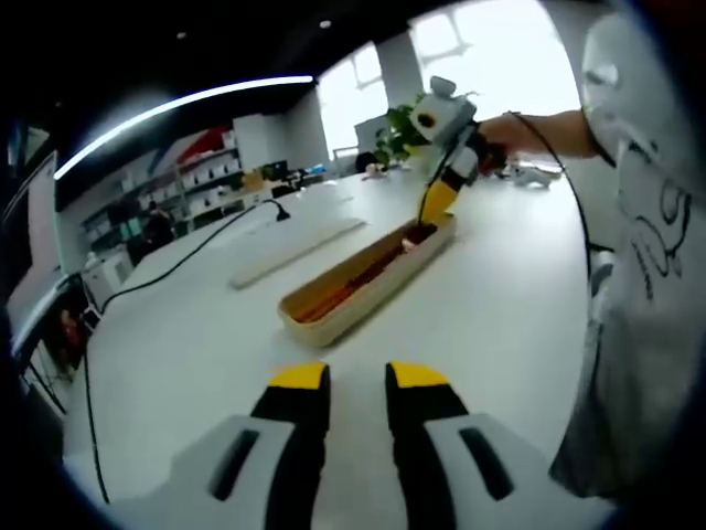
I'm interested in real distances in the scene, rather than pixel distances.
| straight-line distance pixel (449, 192) to pixel (185, 176) | 506.9 cm |
| straight-line distance pixel (489, 288) to pixel (503, 402) | 10.6 cm |
| straight-line distance pixel (447, 352) to pixel (172, 256) | 73.6 cm |
| closest between pixel (503, 402) and pixel (340, 131) | Pixel (503, 402) |
| pixel (447, 352) z distance from camera | 12.7 cm |
| pixel (449, 192) depth (from camera) | 22.2 cm |
